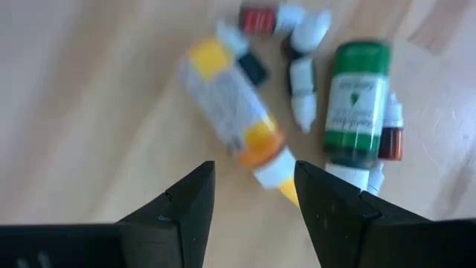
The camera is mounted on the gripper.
> To avoid crossing, the arm entering from the image's right edge should take which object, the larger green bottle at x=355, y=104 or the yellow-orange bottle at x=236, y=112?
A. the larger green bottle B. the yellow-orange bottle
A. the larger green bottle
> Suppose the image is rotated so its right edge becomes the top edge. Would the yellow-orange bottle at x=236, y=112 be below or above the larger green bottle at x=355, y=104?
A. below B. above
A. below
